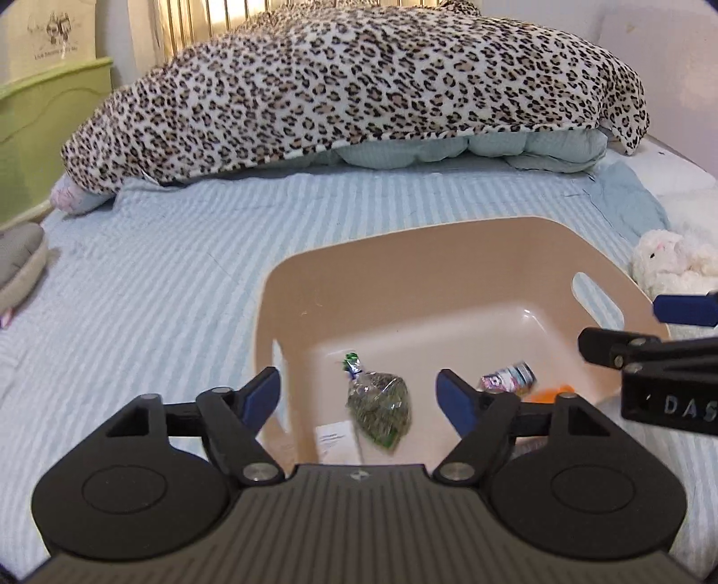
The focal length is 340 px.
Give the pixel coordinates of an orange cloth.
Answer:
[549, 391]

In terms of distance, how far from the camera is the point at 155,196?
660 millimetres

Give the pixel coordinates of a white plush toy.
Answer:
[673,260]

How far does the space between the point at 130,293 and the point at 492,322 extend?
0.489m

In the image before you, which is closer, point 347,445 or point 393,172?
point 347,445

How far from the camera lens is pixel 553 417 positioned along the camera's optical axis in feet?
0.252

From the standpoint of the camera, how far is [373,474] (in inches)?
2.38

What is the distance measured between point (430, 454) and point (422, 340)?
0.405 ft

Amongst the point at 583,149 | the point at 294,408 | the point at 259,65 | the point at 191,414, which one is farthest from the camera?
the point at 583,149

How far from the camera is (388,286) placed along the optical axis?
12.48 inches

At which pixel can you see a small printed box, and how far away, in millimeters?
(509,376), 272 millimeters

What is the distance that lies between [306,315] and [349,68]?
1.680 ft

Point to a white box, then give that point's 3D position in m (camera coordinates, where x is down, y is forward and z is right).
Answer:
(337, 442), at (0.124, 0.260, -0.019)

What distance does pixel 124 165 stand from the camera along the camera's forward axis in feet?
2.047

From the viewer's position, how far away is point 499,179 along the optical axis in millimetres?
618

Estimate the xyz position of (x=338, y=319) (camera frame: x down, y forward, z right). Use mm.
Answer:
(25, 326, -21)

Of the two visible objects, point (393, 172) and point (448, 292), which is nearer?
point (448, 292)

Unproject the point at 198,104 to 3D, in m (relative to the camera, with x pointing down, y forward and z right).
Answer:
(-0.416, 0.591, -0.356)

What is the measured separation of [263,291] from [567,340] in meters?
0.304

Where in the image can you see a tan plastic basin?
(448, 251)

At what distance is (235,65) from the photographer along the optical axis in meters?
0.571

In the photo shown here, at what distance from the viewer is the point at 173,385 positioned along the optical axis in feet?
0.989
